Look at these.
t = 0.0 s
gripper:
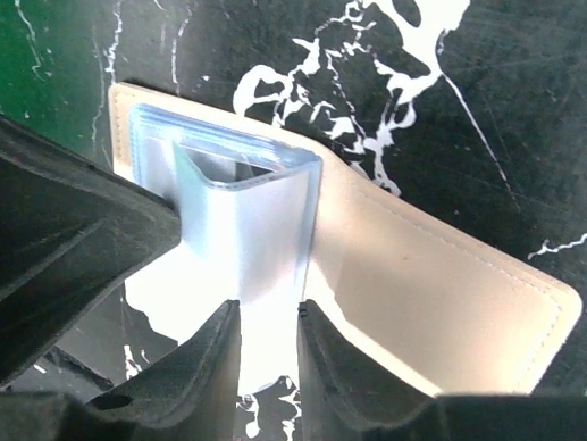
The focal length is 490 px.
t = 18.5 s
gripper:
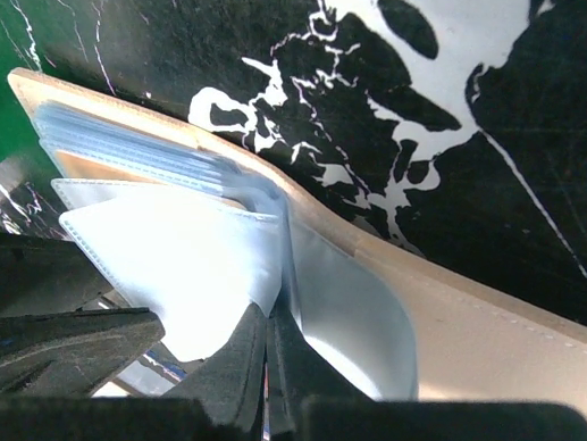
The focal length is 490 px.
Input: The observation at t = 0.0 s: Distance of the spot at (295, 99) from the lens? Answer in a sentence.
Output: I'd estimate 145 millimeters.
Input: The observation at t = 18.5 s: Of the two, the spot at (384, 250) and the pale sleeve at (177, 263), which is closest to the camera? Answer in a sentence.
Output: The spot at (384, 250) is nearer.
